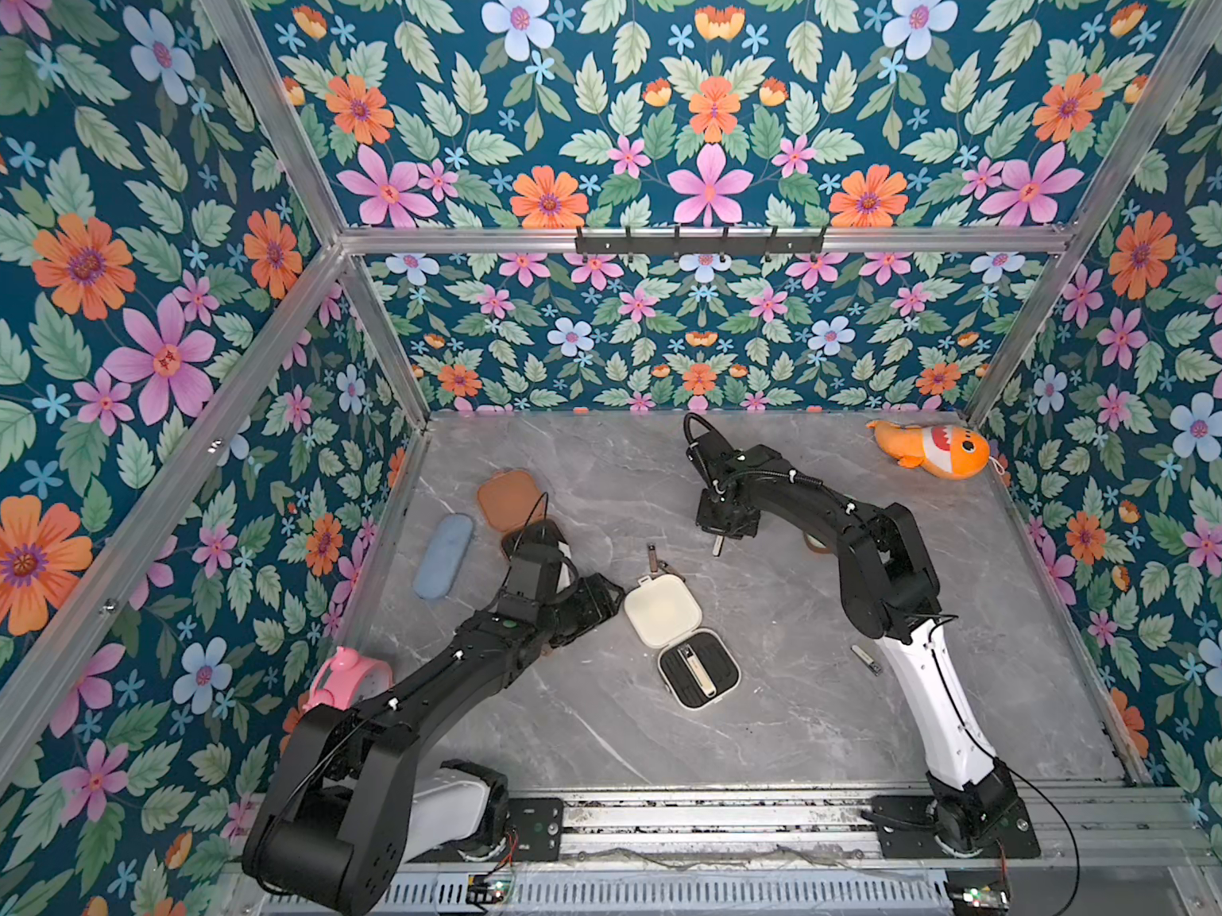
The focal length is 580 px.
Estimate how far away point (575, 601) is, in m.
0.793
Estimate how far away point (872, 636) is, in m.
0.652
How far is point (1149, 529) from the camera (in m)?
0.839
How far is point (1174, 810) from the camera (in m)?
0.789
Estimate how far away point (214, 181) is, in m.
0.720
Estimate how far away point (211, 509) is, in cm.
72.5
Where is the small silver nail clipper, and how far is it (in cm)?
(860, 655), 90.0 cm
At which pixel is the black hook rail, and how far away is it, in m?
(626, 244), 0.939 m
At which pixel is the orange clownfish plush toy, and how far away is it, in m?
(945, 450), 1.058 m
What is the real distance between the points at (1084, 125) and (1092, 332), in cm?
30.2
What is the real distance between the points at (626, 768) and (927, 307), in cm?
92.5
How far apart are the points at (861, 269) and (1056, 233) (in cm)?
29.8
